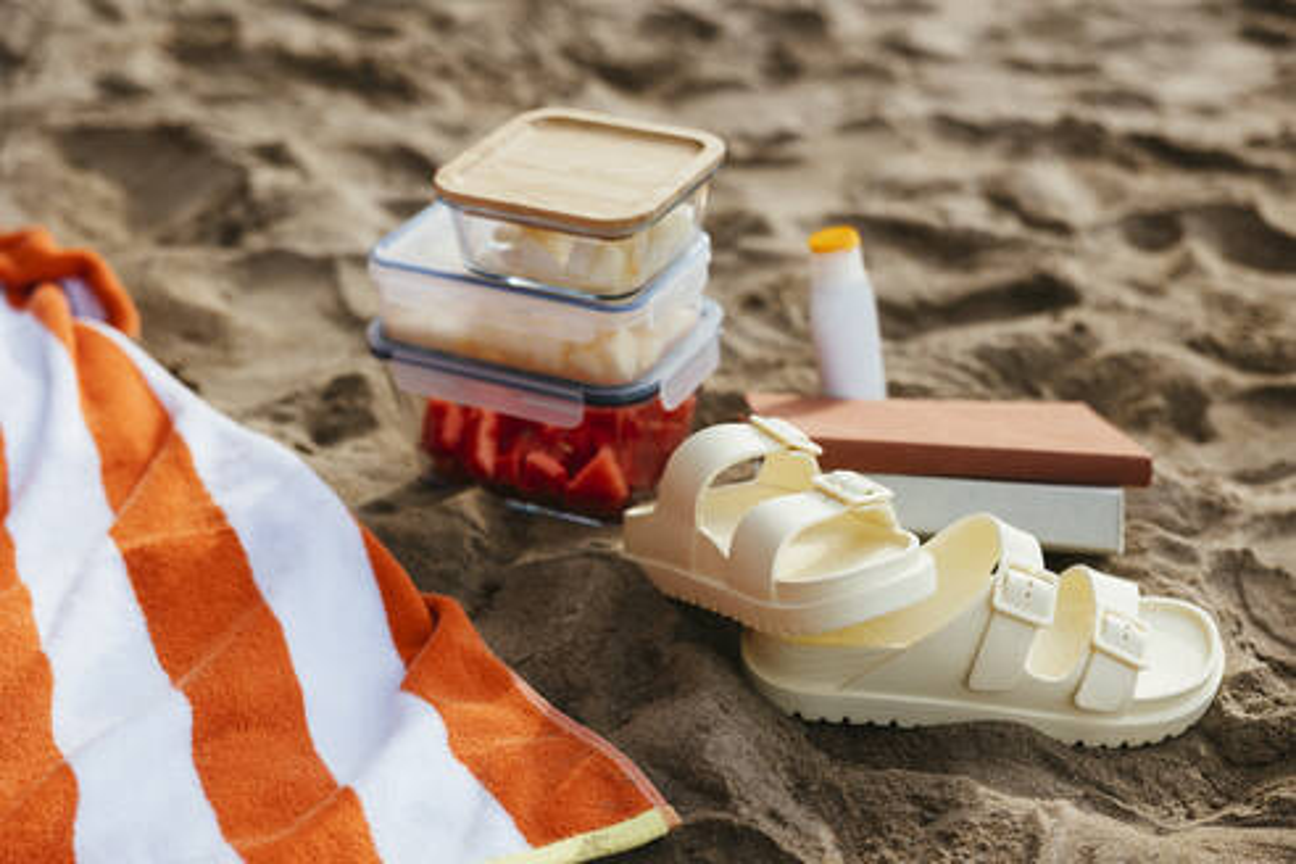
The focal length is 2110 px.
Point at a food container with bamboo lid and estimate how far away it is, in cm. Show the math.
Position in the image: (580, 198)
Edges: (441, 198), (707, 188)
Size in the image = √((707 - 441)² + (198 - 188)²) = 266 px
True size ≈ 14.7 cm
Depth = focal length · true size / size in the image = 2110 · 14.7 / 266 = 116.6 cm
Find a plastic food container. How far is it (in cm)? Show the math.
Position in the image: (551, 422)
Edges: (406, 414), (691, 425)
Size in the image = √((691 - 406)² + (425 - 414)²) = 285 px
True size ≈ 16.4 cm
Depth = focal length · true size / size in the image = 2110 · 16.4 / 285 = 121.4 cm
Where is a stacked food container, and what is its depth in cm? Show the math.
Position in the image: (554, 309)
Edges: (512, 493), (607, 119)
Size in the image = √((607 - 512)² + (493 - 119)²) = 386 px
True size ≈ 21.6 cm
Depth = focal length · true size / size in the image = 2110 · 21.6 / 386 = 118.1 cm
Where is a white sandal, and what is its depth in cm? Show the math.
Position in the image: (1007, 649)
Edges: (744, 649), (1223, 649)
Size in the image = 1223 - 744 = 479 px
True size ≈ 24.0 cm
Depth = focal length · true size / size in the image = 2110 · 24.0 / 479 = 105.7 cm
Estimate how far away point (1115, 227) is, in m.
1.516
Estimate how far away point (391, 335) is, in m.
1.211
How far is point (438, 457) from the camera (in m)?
1.247
